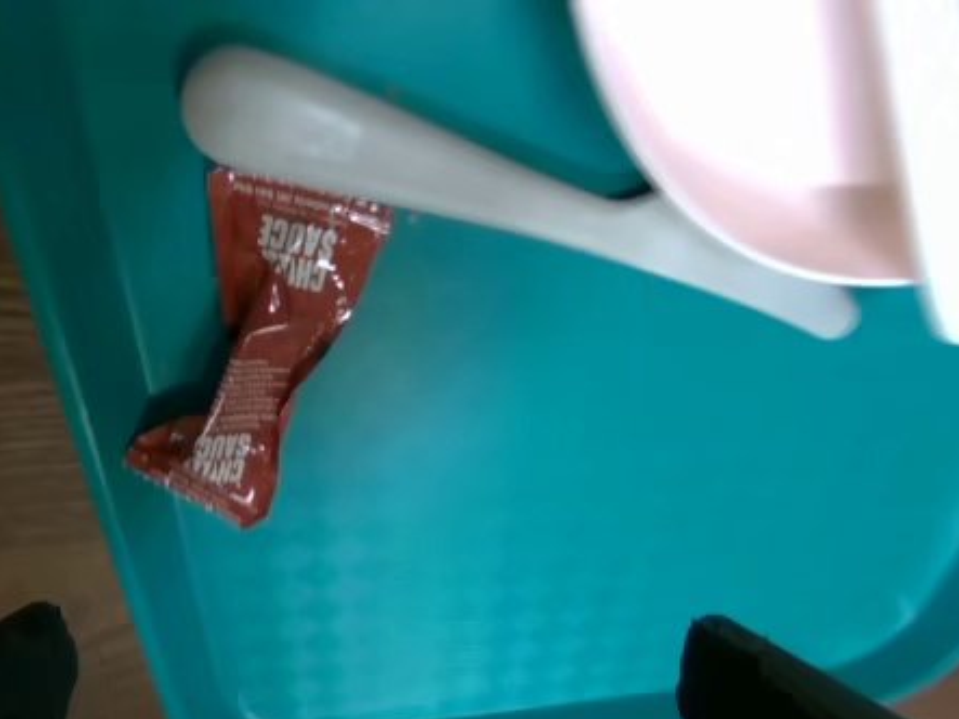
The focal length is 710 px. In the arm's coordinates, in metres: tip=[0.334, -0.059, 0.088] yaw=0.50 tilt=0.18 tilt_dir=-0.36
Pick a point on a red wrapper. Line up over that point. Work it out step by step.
Red wrapper: pixel (297, 237)
Where the gripper would land: (334, 340)
Error right in the image ≈ -0.008 m
Error up in the image ≈ 0.026 m
Image right, in the arm's axes = (cos(yaw), sin(yaw)) = (cos(0.50), sin(0.50)) = (0.878, 0.479)
Image up, in the arm's axes = (-sin(yaw), cos(yaw)) = (-0.479, 0.878)
Move = error right * image right + error up * image up = -0.008 * (0.878, 0.479) + 0.026 * (-0.479, 0.878) = (-0.019, 0.019) m
New position = tip + move = (0.334, -0.059) + (-0.019, 0.019) = (0.315, -0.040) m
Length of the move = sqrt((-0.019)^2 + 0.019^2) = 0.027 m
Lined up before the move (within 0.02 m)? 0.027 >= 0.02, so no
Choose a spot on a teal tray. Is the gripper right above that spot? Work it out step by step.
Teal tray: pixel (596, 462)
Where the gripper would land: (334, 340)
Error right in the image ≈ 0.076 m
Error up in the image ≈ -0.052 m
Image right, in the arm's axes = (cos(yaw), sin(yaw)) = (cos(0.50), sin(0.50)) = (0.878, 0.479)
Image up, in the arm's axes = (-sin(yaw), cos(yaw)) = (-0.479, 0.878)
Move = error right * image right + error up * image up = 0.076 * (0.878, 0.479) + (-0.052) * (-0.479, 0.878) = (0.092, -0.009) m
New position = tip + move = (0.334, -0.059) + (0.092, -0.009) = (0.426, -0.068) m
Length of the move = sqrt(0.092^2 + (-0.009)^2) = 0.092 m
Lined up (within 0.02 m)? 0.092 >= 0.02, so no
